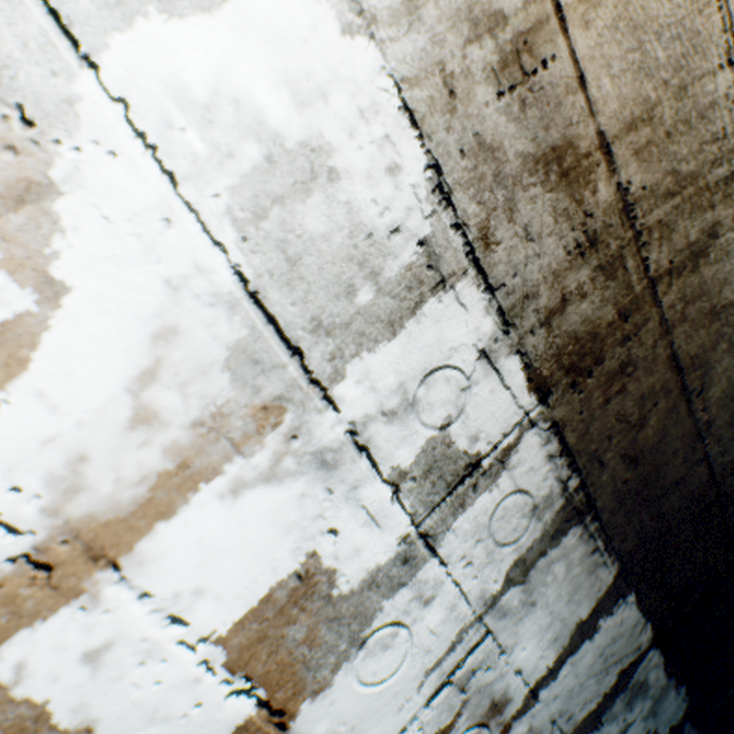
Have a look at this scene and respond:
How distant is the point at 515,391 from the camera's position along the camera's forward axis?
3.57 feet

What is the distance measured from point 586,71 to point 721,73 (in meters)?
0.31

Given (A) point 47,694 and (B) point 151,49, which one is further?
(A) point 47,694

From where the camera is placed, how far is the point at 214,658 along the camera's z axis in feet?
3.15

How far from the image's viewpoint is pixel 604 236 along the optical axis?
1073 mm

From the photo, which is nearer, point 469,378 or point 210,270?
point 210,270

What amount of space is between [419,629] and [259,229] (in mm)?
768

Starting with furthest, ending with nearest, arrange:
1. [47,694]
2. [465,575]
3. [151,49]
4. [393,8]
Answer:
1. [465,575]
2. [47,694]
3. [393,8]
4. [151,49]

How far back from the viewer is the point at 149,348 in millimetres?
782

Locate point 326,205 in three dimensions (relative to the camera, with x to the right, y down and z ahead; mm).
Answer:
(-54, -230, 823)

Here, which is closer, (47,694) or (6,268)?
(6,268)

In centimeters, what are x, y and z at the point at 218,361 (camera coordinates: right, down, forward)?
(-19, -1, 83)

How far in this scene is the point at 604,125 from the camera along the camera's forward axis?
3.23 ft

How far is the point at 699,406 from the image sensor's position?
1.35 m

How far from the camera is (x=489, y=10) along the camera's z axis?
833 mm

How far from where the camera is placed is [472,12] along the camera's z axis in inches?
32.4

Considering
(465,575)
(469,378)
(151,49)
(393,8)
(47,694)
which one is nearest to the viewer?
(151,49)

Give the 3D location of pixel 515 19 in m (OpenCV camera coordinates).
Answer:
(0.24, -0.55, 0.85)

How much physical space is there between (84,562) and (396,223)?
596 millimetres

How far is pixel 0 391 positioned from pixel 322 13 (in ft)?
1.95

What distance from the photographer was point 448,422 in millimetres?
1037

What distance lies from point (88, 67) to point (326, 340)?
446 millimetres

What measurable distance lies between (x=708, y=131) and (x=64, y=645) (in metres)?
1.33
